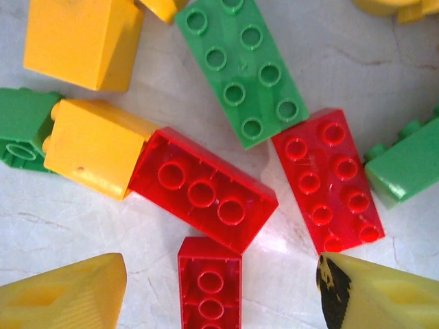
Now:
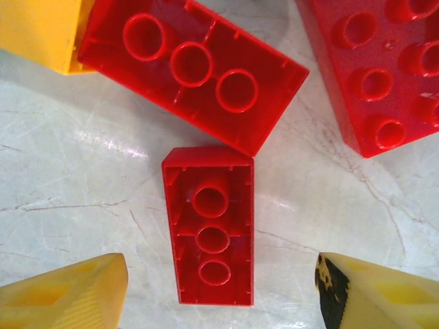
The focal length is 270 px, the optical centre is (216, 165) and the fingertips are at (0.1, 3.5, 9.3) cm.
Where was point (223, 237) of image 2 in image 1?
[219, 308]
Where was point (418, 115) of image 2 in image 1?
[352, 233]
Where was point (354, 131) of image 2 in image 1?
[311, 240]
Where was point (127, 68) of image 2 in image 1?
[159, 192]
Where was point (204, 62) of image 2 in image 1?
[209, 192]
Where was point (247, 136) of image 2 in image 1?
[238, 240]
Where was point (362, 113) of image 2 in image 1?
[315, 228]
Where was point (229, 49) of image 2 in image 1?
[226, 187]
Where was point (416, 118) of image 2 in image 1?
[350, 235]
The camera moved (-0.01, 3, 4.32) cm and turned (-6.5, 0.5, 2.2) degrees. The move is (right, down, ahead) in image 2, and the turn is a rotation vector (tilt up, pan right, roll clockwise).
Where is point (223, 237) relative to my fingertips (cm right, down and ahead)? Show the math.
Same point in image 1: (219, 308)
Lens distortion: small
Without the rotation = (219, 308) rotated by (6.5, -0.5, -2.2) degrees = (221, 271)
Shift in y = 271 − 237 = 34 px
Pixels from centre = 271 − 165 = 106 px
Depth = (focal length × move down − pixels from centre × move ahead) ÷ shift = (270 × 3 − 106 × 4.32) ÷ 34 = (810 − 457.92) ÷ 34 = 352.08 ÷ 34 = 10.4 cm
Right of the camera = (x − centre x) × depth ÷ focal length = (223 − 216) × 10.4 ÷ 270 = 0.3 cm
Down from the camera = (y − centre y) × depth ÷ focal length = (237 − 165) × 10.4 ÷ 270 = 2.8 cm
From the fingertips = (right, down, depth) − fingertips = (0.3, 2.8, 10.4) − (0.1, 3.5, 9.3) = (0.2, -0.7, 1.1) cm
Between the fingers? maybe
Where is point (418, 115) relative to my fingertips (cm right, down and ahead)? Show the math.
Same point in image 1: (352, 233)
Lens distortion: small
Without the rotation = (352, 233) rotated by (6.5, -0.5, -2.2) degrees = (348, 196)
Shift in y = 196 − 115 = 81 px
Pixels from centre = 196 − 165 = 31 px
Depth = (focal length × move down − pixels from centre × move ahead) ÷ shift = (270 × 3 − 31 × 4.32) ÷ 81 = (810 − 133.92) ÷ 81 = 676.08 ÷ 81 = 8.3 cm
Right of the camera = (x − centre x) × depth ÷ focal length = (418 − 216) × 8.3 ÷ 270 = 6.2 cm
Down from the camera = (y − centre y) × depth ÷ focal length = (115 − 165) × 8.3 ÷ 270 = -1.5 cm
From the fingertips = (right, down, depth) − fingertips = (6.2, -1.5, 8.3) − (0.1, 3.5, 9.3) = (6.1, -5.0, -1.0) cm
Between the fingers? no
